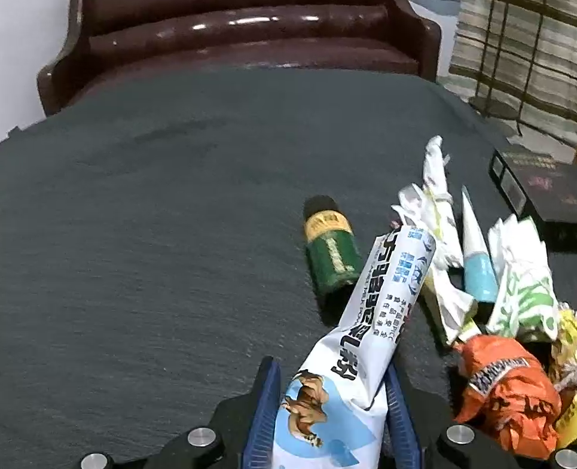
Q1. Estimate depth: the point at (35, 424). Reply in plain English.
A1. The camera's distance to the point at (35, 424) comes out to 11.7 cm.

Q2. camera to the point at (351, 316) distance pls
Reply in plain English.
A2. The depth of the point at (351, 316) is 11.0 cm.

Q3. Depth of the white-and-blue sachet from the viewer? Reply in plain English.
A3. From where the picture was taken, the white-and-blue sachet is about 9.3 cm away.

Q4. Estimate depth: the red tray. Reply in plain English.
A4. This photo doesn't show any red tray.

